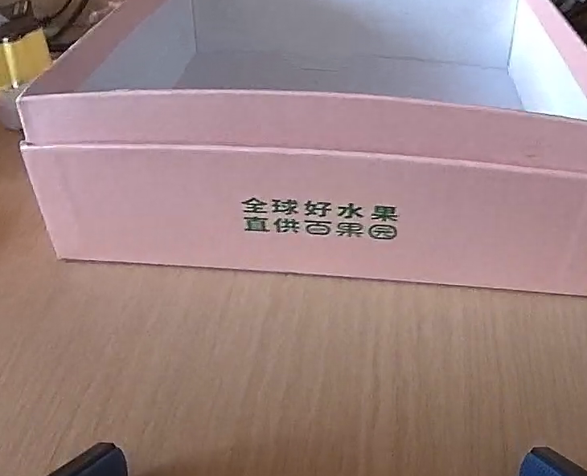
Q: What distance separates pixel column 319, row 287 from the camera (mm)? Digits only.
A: 187
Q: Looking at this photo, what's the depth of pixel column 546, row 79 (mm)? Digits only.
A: 245
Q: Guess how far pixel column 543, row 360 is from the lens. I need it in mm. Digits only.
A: 159
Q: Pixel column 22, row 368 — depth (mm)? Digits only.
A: 166
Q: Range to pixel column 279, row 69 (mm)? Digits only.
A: 331
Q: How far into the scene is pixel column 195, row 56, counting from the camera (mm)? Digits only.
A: 351
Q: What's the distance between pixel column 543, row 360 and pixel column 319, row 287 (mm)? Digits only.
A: 72
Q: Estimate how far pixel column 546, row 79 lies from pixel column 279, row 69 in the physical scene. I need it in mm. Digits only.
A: 149
